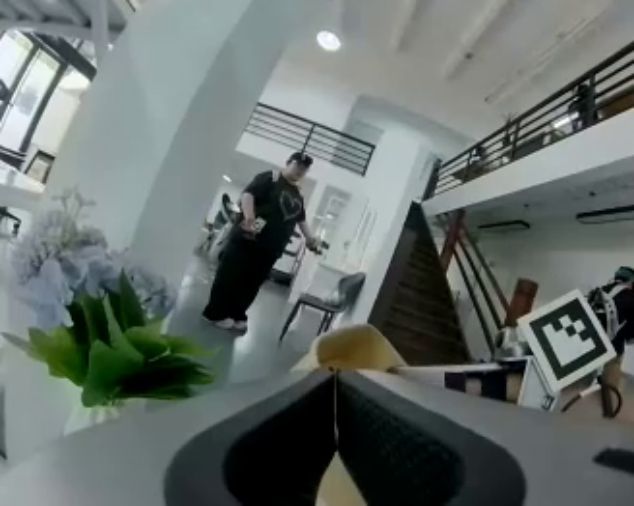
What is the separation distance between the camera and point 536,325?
19.5 centimetres

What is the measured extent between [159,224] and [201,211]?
0.151 metres

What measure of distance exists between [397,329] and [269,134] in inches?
183.25

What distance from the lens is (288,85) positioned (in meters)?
5.577

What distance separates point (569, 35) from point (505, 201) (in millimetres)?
3053

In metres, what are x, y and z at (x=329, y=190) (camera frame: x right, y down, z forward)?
(0.244, -1.252, 5.718)

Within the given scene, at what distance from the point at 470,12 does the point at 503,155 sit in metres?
2.681

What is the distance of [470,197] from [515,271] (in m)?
1.331

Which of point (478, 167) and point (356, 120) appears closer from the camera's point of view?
point (478, 167)

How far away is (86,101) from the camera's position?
0.393m

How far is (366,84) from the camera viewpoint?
5415 millimetres

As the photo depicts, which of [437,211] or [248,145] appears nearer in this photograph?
[437,211]

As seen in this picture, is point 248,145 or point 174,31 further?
point 248,145

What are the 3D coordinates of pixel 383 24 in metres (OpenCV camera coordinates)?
(1.269, -4.491, 4.668)

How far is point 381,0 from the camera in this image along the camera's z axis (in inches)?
162.81

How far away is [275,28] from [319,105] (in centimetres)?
574.2

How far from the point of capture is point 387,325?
9.846 feet

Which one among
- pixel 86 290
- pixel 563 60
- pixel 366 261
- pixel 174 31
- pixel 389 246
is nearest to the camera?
pixel 86 290

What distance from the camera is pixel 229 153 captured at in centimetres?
61.1

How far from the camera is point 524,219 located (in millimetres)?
3695

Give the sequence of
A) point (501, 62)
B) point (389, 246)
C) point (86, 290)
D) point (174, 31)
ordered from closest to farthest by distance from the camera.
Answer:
1. point (86, 290)
2. point (174, 31)
3. point (389, 246)
4. point (501, 62)

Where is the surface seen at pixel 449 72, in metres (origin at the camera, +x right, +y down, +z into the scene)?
(2.667, -3.650, 4.935)

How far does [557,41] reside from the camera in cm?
315.2
